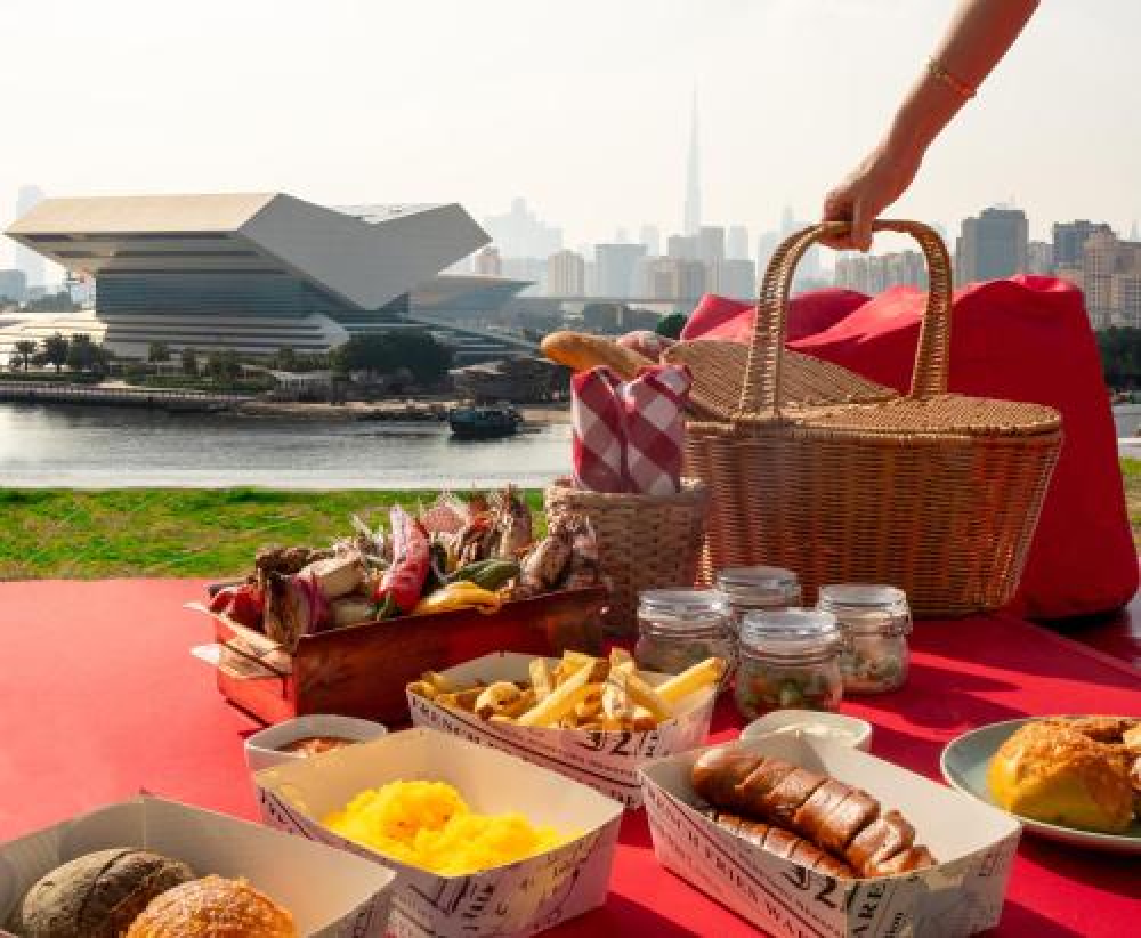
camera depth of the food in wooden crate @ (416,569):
160.1 centimeters
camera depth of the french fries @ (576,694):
142.4 centimeters
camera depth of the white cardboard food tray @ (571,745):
136.4 centimeters
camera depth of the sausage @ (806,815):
124.2 centimeters
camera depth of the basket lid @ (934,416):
198.4 centimeters
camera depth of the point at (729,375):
203.6 centimeters
